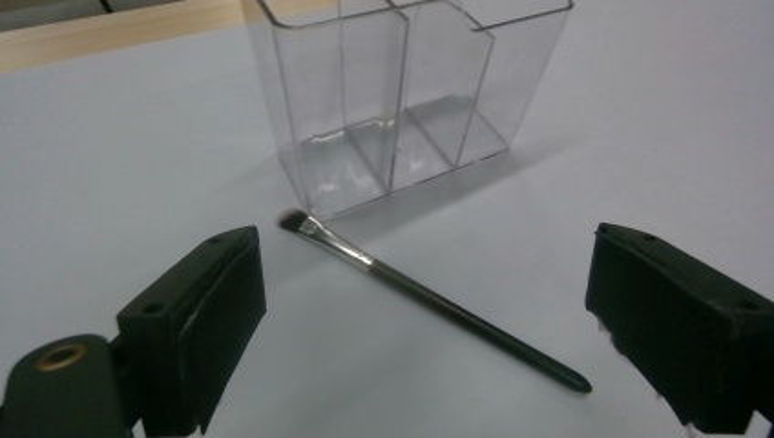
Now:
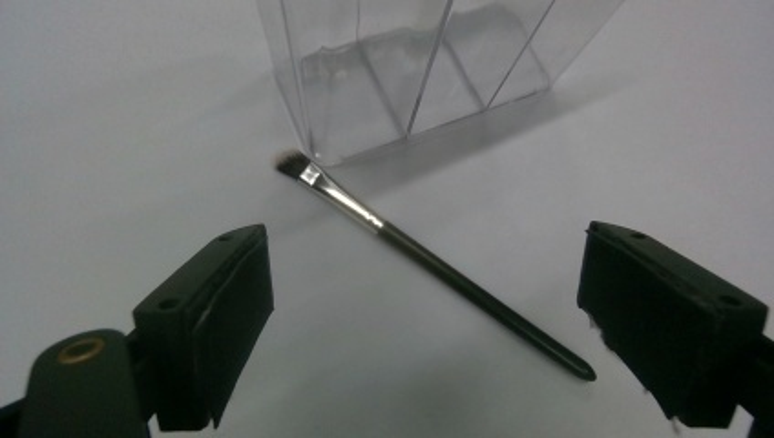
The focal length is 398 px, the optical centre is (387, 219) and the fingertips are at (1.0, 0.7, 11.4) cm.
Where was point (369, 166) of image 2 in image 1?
[359, 219]
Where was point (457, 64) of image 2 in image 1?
[427, 137]
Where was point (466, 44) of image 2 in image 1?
[432, 123]
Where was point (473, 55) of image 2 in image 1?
[440, 131]
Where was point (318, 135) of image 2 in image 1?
[314, 196]
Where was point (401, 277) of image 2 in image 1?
[392, 307]
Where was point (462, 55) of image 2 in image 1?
[430, 130]
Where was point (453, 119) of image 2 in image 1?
[428, 177]
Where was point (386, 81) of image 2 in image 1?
[369, 153]
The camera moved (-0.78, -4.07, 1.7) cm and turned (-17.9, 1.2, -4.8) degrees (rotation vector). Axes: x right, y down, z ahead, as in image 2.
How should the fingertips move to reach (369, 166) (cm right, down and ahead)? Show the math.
Same point in image 1: (359, 219)
Lens distortion: small
With the camera's turn undone = (359, 219) rotated by (17.9, -1.2, 4.8) degrees = (354, 88)
Parallax in y = 88 - 166 = -78 px
Pixels from centre = 88 - 219 = -131 px
Depth = (focal length * move down - pixels from centre * move ahead) / parallax = (398 * (-4.07) - (-131) * 1.7) / (-78) = (-1619.86 - (-222.7)) / (-78) = -1397.16 / (-78) = 17.9 cm
Right of the camera = (x - centre x) * depth / focal length = (369 - 387) * 17.9 / 398 = -0.8 cm
Down from the camera = (y - centre y) * depth / focal length = (166 - 219) * 17.9 / 398 = -2.4 cm
Offset = (right, down, depth) - fingertips = (-0.8, -2.4, 17.9) - (1.0, 0.7, 11.4) = (-1.8, -3.1, 6.5) cm
Would closing now pinch that exact spot? no
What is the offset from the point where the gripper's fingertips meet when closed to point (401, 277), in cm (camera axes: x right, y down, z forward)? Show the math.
Same point in image 1: (392, 307)
Lens distortion: small
With the camera's turn undone = (392, 307) rotated by (17.9, -1.2, 4.8) degrees = (382, 181)
Parallax in y = 181 - 277 = -96 px
Pixels from centre = 181 - 219 = -38 px
Depth = (focal length * move down - pixels from centre * move ahead) / parallax = (398 * (-4.07) - (-38) * 1.7) / (-96) = (-1619.86 - (-64.6)) / (-96) = -1555.26 / (-96) = 16.2 cm
Right of the camera = (x - centre x) * depth / focal length = (401 - 387) * 16.2 / 398 = 0.6 cm
Down from the camera = (y - centre y) * depth / focal length = (277 - 219) * 16.2 / 398 = 2.4 cm
Offset = (right, down, depth) - fingertips = (0.6, 2.4, 16.2) - (1.0, 0.7, 11.4) = (-0.4, 1.7, 4.8) cm
Would closing now pinch that exact spot? no
